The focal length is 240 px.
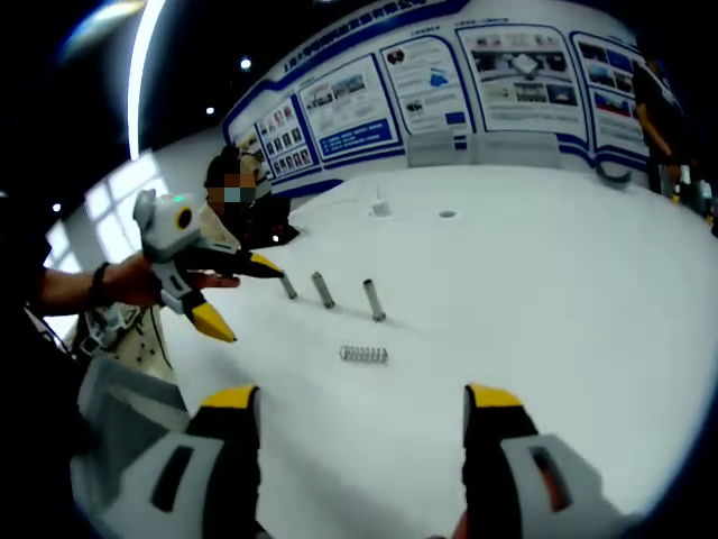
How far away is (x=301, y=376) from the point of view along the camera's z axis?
0.245 meters

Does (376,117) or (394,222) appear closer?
(394,222)

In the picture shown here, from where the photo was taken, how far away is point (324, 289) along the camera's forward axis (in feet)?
1.049

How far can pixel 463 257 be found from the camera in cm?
34.2

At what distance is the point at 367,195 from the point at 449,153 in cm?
129.7

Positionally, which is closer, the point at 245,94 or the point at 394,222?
the point at 394,222

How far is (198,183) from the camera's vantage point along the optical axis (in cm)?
332.3

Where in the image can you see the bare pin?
[375, 301]

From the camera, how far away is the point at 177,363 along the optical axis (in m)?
0.317

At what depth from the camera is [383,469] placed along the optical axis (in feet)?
0.462

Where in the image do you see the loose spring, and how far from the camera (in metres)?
[364,355], 0.241 metres

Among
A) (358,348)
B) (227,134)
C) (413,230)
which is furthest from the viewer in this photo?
(227,134)

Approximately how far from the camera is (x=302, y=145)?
8.838 ft

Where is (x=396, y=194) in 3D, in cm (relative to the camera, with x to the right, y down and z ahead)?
(10.8, -26.7, 71.7)

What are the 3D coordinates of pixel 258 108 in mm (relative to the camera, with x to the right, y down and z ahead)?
(-1569, -2557, 2611)

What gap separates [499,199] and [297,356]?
0.559 meters

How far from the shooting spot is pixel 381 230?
0.511 metres

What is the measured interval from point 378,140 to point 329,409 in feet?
8.207

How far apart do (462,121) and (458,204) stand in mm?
1679
